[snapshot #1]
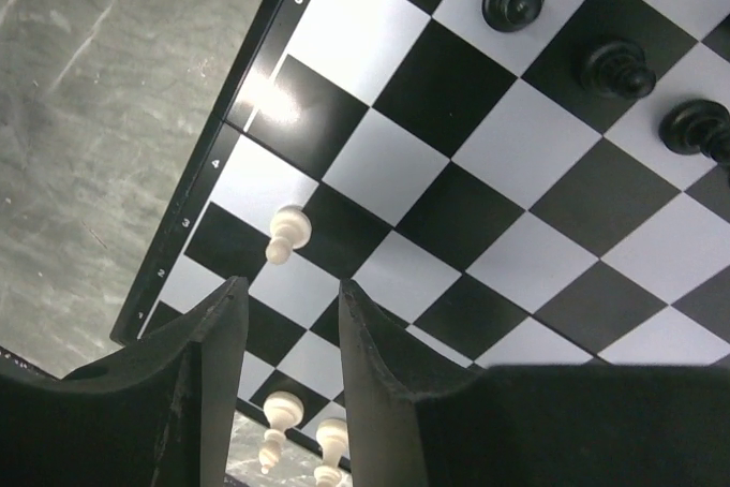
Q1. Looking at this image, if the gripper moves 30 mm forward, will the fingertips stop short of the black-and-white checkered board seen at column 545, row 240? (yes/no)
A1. no

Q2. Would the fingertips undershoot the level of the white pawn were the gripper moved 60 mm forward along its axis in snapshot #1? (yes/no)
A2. no

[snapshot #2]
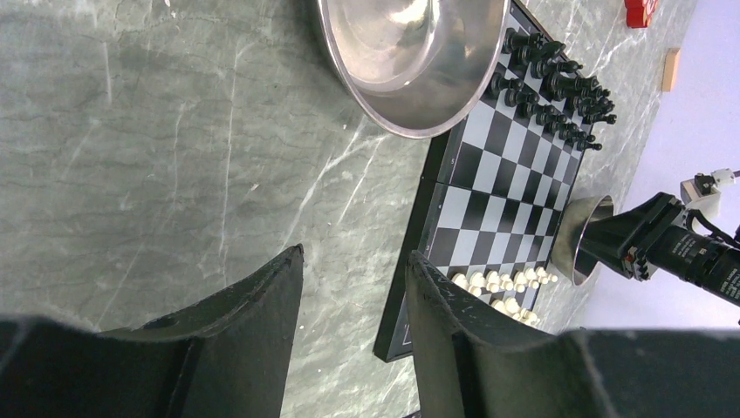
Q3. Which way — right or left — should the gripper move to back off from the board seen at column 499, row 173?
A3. left

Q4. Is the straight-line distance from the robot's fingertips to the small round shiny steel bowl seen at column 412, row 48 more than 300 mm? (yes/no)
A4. no

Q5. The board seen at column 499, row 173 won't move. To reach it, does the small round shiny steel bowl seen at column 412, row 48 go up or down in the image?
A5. down

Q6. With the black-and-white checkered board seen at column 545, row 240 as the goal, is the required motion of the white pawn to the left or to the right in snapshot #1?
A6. right

